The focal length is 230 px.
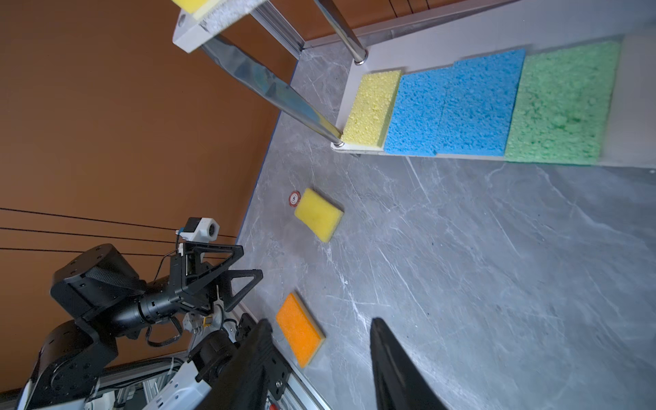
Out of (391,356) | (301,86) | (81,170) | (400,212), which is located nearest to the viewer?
(391,356)

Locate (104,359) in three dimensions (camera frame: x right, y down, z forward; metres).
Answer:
(-0.277, 0.194, 0.295)

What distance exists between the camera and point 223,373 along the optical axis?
0.066 metres

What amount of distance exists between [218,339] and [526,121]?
0.594 metres

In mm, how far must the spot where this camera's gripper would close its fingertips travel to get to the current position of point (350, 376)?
393

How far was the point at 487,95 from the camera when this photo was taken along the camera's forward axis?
0.283m

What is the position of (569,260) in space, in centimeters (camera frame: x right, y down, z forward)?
(29.0, 6.7, 26.7)

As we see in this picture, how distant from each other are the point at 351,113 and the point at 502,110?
0.727 feet

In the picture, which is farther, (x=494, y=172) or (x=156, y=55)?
(x=156, y=55)

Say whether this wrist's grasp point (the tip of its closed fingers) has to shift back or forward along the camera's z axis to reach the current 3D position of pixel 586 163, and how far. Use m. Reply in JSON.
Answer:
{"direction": "forward", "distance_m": 0.128}

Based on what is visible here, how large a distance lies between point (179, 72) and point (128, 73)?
0.100m

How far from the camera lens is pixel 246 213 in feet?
2.549

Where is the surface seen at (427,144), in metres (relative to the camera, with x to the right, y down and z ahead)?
(0.150, -0.071, 0.320)

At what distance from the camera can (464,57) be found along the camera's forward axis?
32.4cm

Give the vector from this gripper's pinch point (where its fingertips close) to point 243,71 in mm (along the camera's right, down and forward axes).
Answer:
(-91, -194, 183)

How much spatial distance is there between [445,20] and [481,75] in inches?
8.92

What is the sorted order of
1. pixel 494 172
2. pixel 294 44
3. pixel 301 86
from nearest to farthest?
pixel 494 172, pixel 301 86, pixel 294 44

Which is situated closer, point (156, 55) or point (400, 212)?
point (400, 212)

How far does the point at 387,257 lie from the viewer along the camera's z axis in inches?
15.85

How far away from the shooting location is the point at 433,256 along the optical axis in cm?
35.7

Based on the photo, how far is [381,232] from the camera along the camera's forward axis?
420mm

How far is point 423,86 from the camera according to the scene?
34.2 centimetres

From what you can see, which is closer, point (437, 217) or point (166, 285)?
point (166, 285)

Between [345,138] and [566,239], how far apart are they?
12.60 inches

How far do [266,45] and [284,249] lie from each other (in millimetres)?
561

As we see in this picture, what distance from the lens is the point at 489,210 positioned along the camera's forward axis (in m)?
0.325

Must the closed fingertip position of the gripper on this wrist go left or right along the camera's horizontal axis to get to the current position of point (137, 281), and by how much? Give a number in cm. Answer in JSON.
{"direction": "left", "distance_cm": 25.4}
